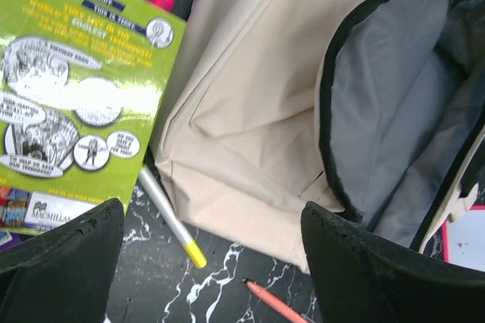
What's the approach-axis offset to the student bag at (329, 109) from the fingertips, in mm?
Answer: ~131mm
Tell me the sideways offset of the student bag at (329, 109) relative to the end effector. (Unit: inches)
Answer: 3.8in to the right
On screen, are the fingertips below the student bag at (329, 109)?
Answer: yes
